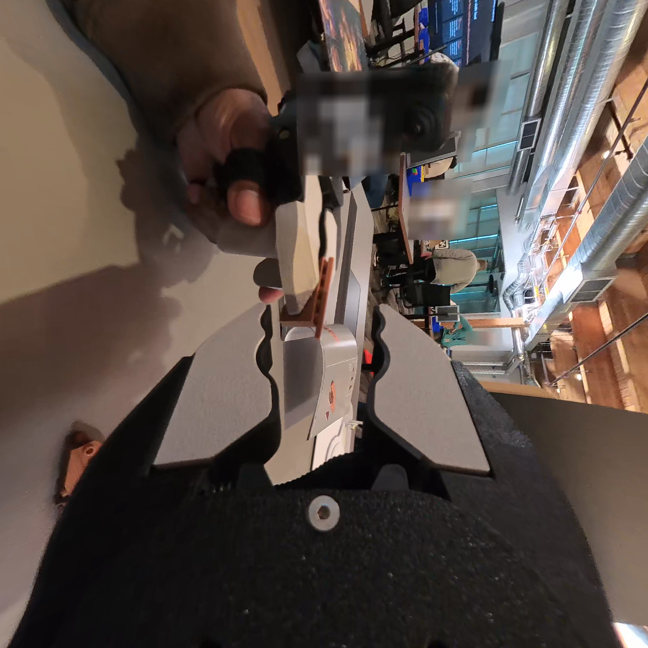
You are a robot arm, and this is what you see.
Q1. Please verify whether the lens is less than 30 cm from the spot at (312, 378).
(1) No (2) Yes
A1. (1) No

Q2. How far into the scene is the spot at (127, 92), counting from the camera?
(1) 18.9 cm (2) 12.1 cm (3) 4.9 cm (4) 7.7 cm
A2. (1) 18.9 cm

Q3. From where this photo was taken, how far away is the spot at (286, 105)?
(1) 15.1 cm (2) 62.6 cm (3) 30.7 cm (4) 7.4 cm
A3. (1) 15.1 cm

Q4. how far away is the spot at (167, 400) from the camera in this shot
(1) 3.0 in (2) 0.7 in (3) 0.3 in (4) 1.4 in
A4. (1) 3.0 in

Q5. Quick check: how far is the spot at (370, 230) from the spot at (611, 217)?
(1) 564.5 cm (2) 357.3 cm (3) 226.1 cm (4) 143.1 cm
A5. (2) 357.3 cm

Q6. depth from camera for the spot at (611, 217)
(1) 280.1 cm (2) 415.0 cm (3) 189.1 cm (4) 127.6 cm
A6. (1) 280.1 cm

